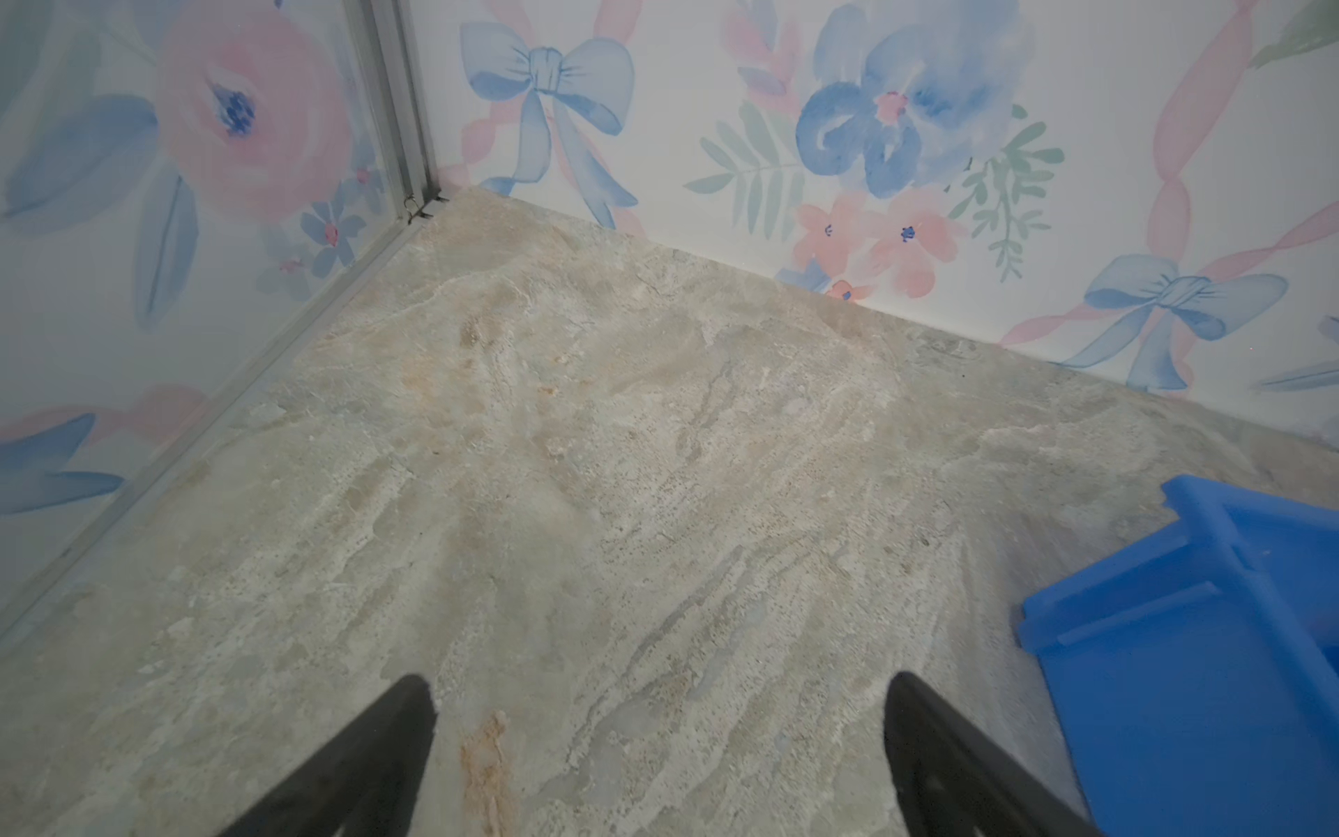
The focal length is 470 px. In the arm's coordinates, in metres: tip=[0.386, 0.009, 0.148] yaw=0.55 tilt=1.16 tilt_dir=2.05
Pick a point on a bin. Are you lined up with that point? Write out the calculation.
Bin: pixel (1194, 653)
Going straight down, the gripper lands at: (601, 774)
Gap right in the image ≈ 0.234 m
Gap up in the image ≈ 0.033 m
Image right, in the arm's axes = (cos(yaw), sin(yaw)) = (cos(0.55), sin(0.55)) = (0.853, 0.523)
Image up, in the arm's axes = (-sin(yaw), cos(yaw)) = (-0.523, 0.853)
Move = gap right × image right + gap up × image up = 0.234 × (0.853, 0.523) + 0.033 × (-0.523, 0.853) = (0.182, 0.151) m
Goal = tip + move = (0.386, 0.009) + (0.182, 0.151) = (0.568, 0.160) m
Length of the move = √(0.182² + 0.151²) = 0.236 m
Lined up (within 0.02 m)? 0.236 ≥ 0.02, so no
